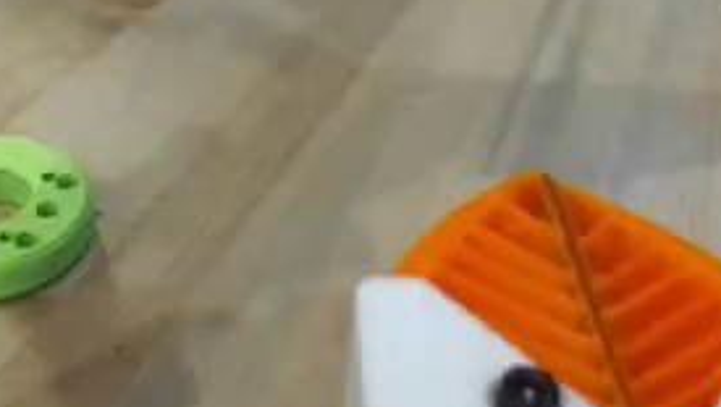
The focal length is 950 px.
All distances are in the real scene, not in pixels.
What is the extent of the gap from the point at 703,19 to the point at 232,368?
0.427m

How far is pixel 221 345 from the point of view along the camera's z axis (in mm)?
370

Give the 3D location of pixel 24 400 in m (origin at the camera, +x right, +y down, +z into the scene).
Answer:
(-0.120, 0.070, 0.339)

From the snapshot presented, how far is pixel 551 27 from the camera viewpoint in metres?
0.602

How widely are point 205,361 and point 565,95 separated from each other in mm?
277

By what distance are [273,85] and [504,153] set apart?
0.129 m

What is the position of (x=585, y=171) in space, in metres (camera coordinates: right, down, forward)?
(0.113, -0.016, 0.488)

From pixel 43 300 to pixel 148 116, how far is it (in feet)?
0.443

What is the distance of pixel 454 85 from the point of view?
0.537 m

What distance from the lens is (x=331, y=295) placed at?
39.8 cm

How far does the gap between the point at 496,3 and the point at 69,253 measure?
0.347 metres

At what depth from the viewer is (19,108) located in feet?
1.552

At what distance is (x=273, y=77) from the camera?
20.59 inches

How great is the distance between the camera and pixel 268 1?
1.935ft

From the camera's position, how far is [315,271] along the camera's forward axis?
0.408 meters

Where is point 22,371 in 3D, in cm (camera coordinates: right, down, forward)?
(-12.5, 6.2, 34.9)

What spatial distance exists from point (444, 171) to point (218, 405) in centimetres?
18.0

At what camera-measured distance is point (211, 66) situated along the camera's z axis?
0.523 m
